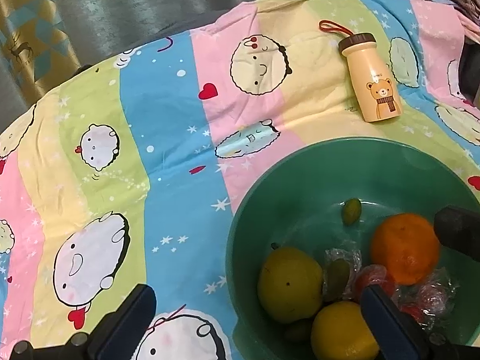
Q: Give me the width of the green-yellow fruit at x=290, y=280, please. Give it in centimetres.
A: 4.9
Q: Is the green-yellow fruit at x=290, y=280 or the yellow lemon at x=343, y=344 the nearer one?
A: yellow lemon
